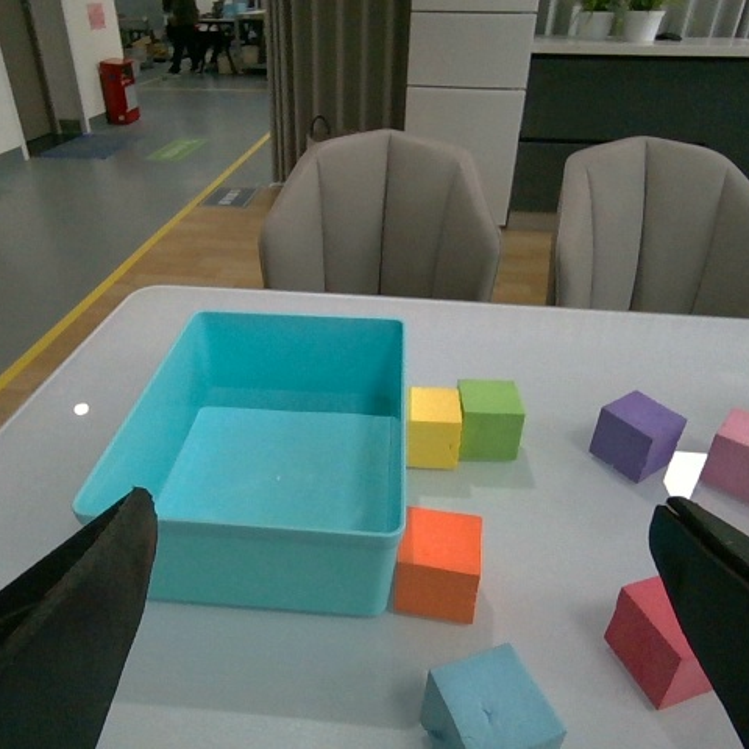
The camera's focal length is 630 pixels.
(1) Which way should the light sky-blue foam cube seen at (493,704) slide to reach the nearer side edge of the photo, right or left?
Solution: Right
(2) If you ran np.fliplr on the photo, which side would the light sky-blue foam cube seen at (493,704) appear on, right or left?
Solution: Left
